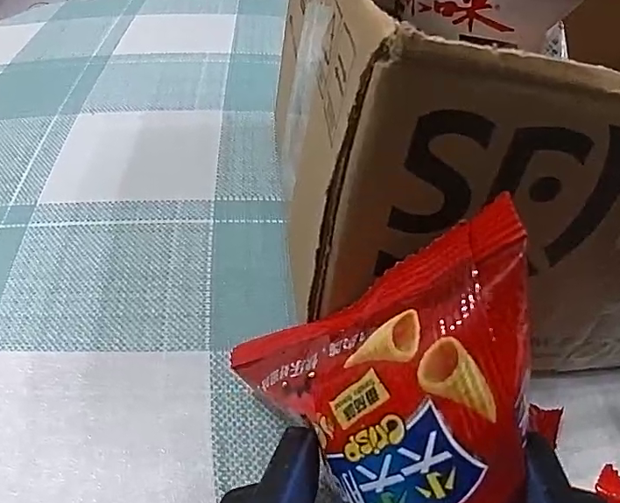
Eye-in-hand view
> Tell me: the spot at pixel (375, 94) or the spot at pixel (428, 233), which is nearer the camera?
spot at pixel (375, 94)
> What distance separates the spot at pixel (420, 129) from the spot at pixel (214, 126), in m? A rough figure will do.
0.23
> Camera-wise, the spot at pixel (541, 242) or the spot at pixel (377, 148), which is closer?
spot at pixel (377, 148)
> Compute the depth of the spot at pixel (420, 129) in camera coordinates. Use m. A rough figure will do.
0.12
